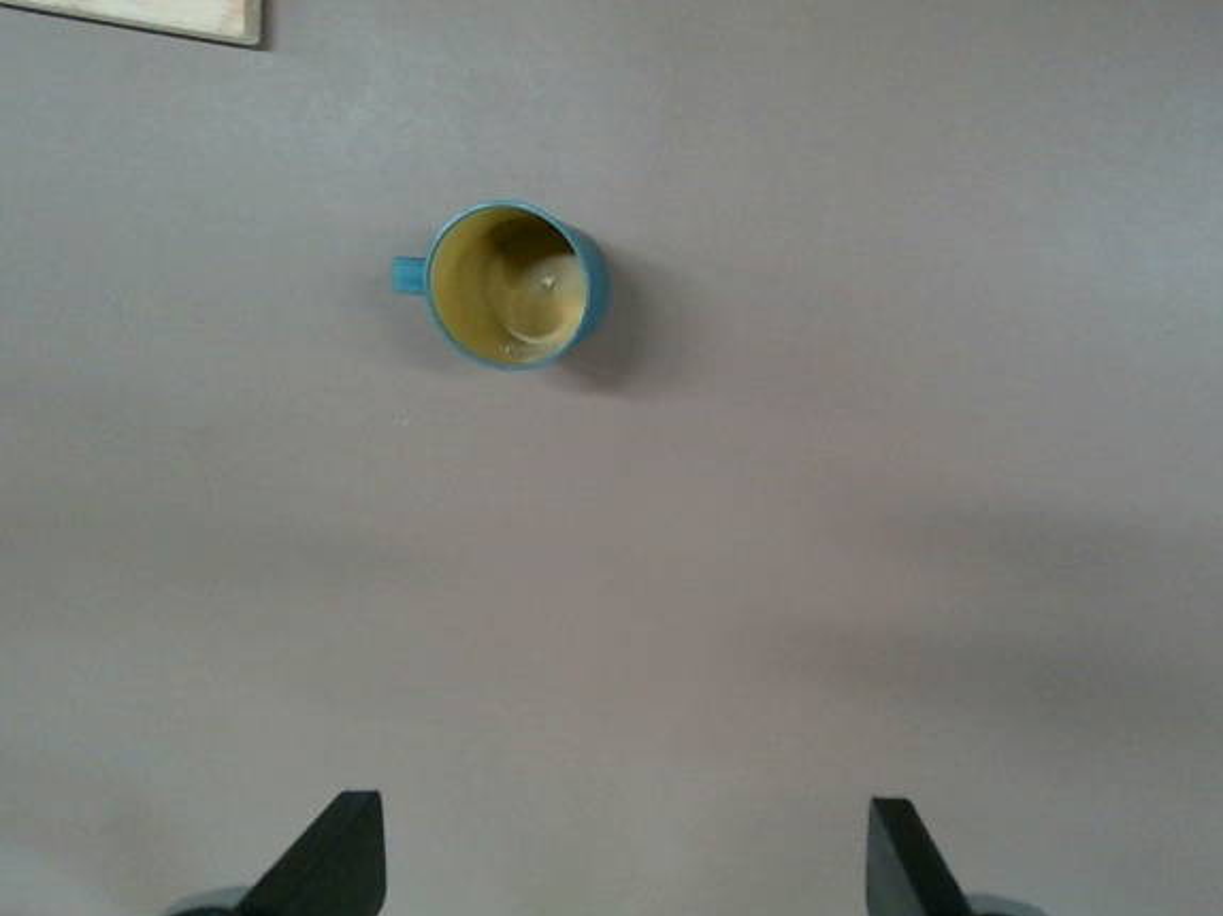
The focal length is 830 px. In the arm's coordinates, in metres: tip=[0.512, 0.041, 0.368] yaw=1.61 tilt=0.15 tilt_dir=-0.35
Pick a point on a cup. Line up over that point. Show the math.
Cup: at (514, 282)
Going straight down, the gripper lands at: (696, 462)
Offset right in the image ≈ -0.111 m
Offset up in the image ≈ 0.112 m
Image right, in the arm's axes = (cos(yaw), sin(yaw)) = (cos(1.61), sin(1.61)) = (-0.039, 0.999)
Image up, in the arm's axes = (-sin(yaw), cos(yaw)) = (-0.999, -0.039)
Move = offset right × image right + offset up × image up = -0.111 × (-0.039, 0.999) + 0.112 × (-0.999, -0.039) = (-0.108, -0.115) m
Target = tip + move = (0.512, 0.041) + (-0.108, -0.115) = (0.404, -0.074) m
Length of the move = √((-0.108)² + (-0.115)²) = 0.158 m
Lined up before moving (within 0.02 m)? 0.158 ≥ 0.02, so no
